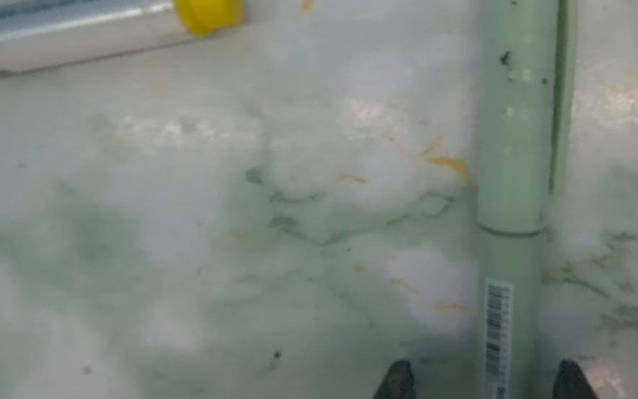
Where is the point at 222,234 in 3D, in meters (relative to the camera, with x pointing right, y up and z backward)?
(-0.016, -0.005, -0.103)

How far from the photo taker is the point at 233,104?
0.097 metres

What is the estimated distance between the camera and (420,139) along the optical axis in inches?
3.54

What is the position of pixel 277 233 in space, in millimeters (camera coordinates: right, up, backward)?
(-6, -5, -100)

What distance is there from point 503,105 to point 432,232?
0.027m

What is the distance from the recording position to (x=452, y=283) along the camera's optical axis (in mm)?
95

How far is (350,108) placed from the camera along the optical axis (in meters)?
0.092

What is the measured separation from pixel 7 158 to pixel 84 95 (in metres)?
0.017

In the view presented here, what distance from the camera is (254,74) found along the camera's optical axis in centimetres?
9.5

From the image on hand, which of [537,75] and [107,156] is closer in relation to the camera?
[537,75]

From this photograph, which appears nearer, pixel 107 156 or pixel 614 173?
pixel 614 173

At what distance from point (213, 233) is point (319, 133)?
1.05 inches

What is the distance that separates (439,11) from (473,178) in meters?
0.030

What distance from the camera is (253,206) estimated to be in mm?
100

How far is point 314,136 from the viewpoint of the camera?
9.5 cm

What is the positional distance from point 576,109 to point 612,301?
0.120 feet

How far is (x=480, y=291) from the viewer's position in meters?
0.089

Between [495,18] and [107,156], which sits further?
[107,156]

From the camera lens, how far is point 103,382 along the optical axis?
11.5 centimetres

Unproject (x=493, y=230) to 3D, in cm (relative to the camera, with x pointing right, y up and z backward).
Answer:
(3.1, -0.6, -8.4)

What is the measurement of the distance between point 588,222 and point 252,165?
0.213 ft
